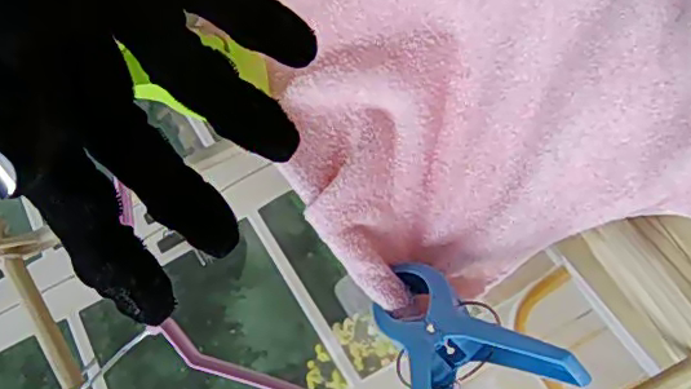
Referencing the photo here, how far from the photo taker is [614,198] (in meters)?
0.387

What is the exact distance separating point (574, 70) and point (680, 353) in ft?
0.605

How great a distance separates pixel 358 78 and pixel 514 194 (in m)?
0.112

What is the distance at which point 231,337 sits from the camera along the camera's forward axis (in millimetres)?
658

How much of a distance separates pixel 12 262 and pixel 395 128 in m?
0.270

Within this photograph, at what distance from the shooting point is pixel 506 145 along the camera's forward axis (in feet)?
1.362

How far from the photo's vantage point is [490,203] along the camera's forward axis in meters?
0.430

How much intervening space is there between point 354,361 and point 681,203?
35.2 cm

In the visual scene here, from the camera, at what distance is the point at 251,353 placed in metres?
0.649

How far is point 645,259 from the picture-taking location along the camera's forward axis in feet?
1.387

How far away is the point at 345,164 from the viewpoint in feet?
1.477

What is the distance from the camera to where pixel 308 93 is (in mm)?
446

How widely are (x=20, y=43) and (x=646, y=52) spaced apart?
0.253 meters

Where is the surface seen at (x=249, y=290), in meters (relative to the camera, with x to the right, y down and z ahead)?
(-0.094, 0.093, 0.684)

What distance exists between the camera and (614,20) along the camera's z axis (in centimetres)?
34.0

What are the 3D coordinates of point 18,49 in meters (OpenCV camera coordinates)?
(-0.092, -0.041, 0.193)

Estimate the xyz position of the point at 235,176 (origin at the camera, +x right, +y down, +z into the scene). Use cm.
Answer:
(-11.8, -1.9, 75.4)

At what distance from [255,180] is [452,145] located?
0.354 metres
